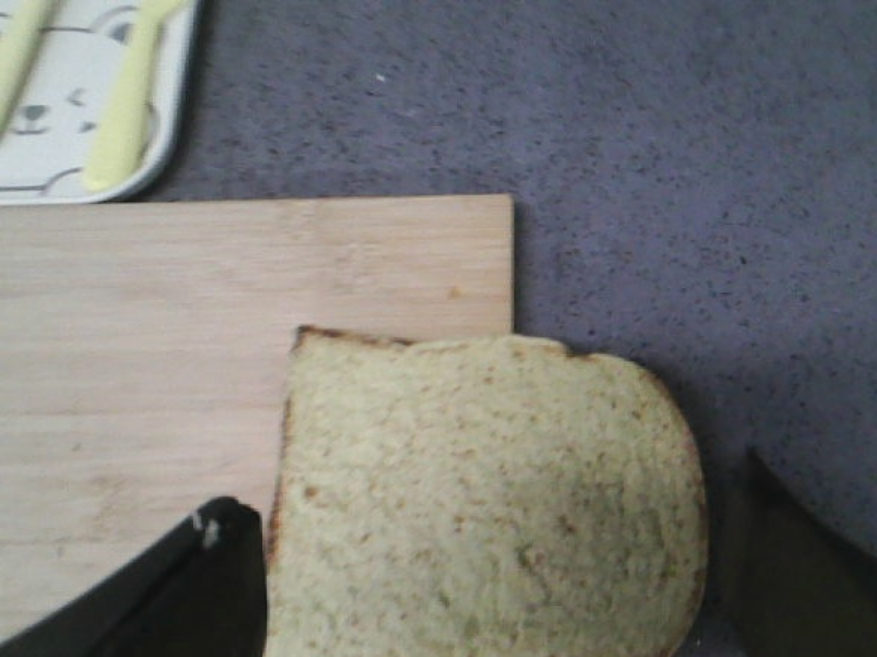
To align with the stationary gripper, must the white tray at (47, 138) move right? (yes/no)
Yes.
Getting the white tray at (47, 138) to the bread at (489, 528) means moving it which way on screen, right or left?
right
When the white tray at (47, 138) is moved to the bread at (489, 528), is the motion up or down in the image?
down
